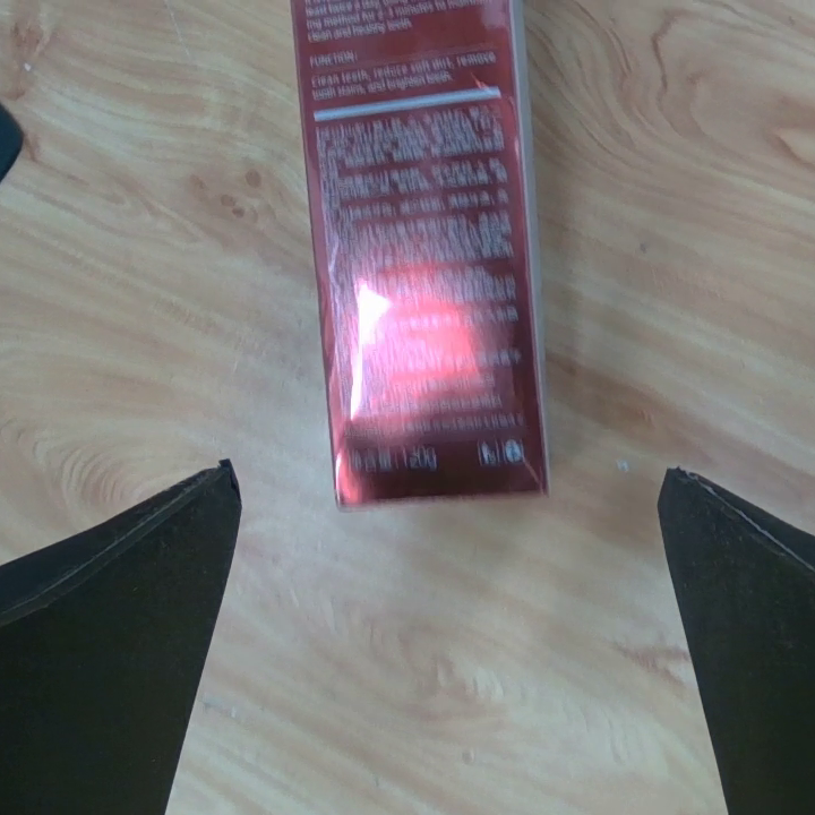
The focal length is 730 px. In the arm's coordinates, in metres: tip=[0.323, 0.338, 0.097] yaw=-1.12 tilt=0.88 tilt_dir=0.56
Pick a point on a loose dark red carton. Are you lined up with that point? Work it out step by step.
Loose dark red carton: pixel (431, 324)
Where the gripper would land if lowered vertically: (466, 471)
Error right in the picture ≈ -0.008 m
Error up in the picture ≈ 0.037 m
Picture right, in the arm's axes = (cos(yaw), sin(yaw)) = (cos(-1.12), sin(-1.12)) = (0.436, -0.900)
Picture up, in the arm's axes = (-sin(yaw), cos(yaw)) = (0.900, 0.436)
Move = error right × picture right + error up × picture up = -0.008 × (0.436, -0.900) + 0.037 × (0.900, 0.436) = (0.030, 0.023) m
Target = tip + move = (0.323, 0.338) + (0.030, 0.023) = (0.353, 0.361) m
Length of the move = √(0.030² + 0.023²) = 0.038 m
Lined up (within 0.02 m)? 0.038 ≥ 0.02, so no
